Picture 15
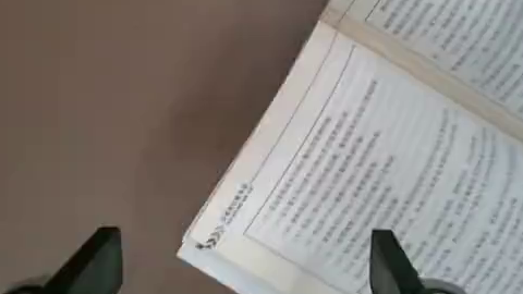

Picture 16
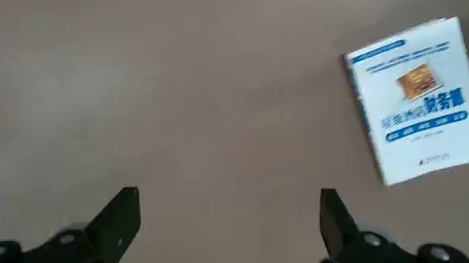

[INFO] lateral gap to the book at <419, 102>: Right by 28.0 centimeters.
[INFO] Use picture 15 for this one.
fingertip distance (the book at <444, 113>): 13.9 centimeters.
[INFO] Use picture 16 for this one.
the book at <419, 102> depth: 49.4 centimeters.
